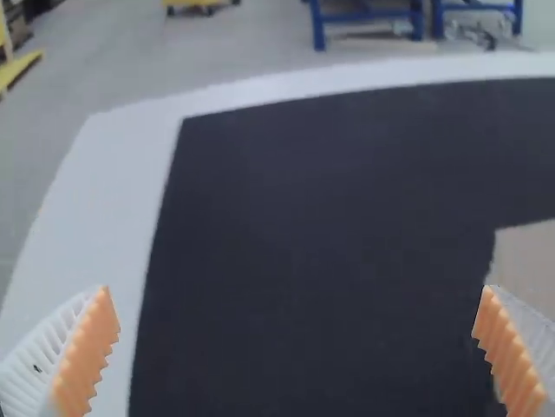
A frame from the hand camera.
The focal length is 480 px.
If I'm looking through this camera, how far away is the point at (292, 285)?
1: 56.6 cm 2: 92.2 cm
1
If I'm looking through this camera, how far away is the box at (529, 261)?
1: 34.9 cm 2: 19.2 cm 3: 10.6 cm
1
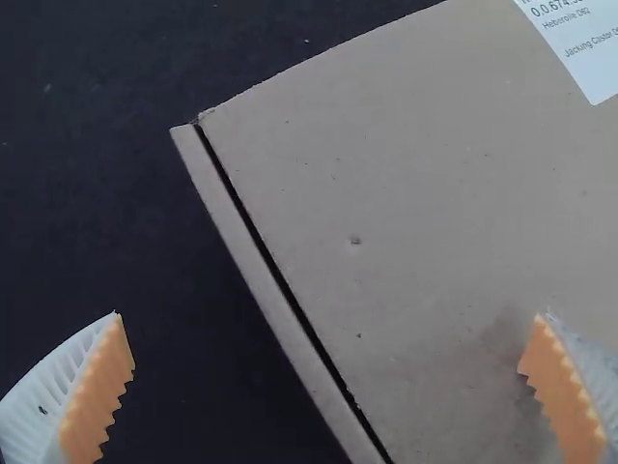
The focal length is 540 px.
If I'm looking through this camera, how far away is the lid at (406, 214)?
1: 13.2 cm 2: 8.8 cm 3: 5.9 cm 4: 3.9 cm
1
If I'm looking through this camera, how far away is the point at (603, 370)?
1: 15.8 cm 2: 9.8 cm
2
